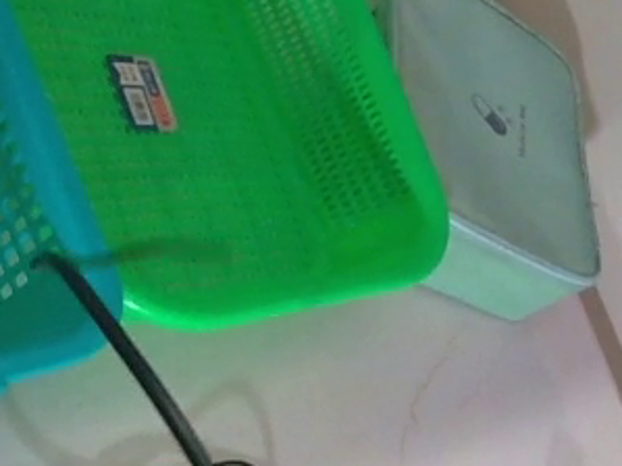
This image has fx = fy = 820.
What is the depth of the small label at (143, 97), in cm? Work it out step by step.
Real span ≈ 5.4 cm
Edge pixels: (129, 56), (156, 130)
Span in the image = √((156 − 129)² + (130 − 56)²) = 79 px
Depth = focal length × real span ÷ span in the image = 820 × 5.4 ÷ 79 = 56.1 cm
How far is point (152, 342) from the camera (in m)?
0.48
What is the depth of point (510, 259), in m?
0.61
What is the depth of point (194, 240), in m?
0.52
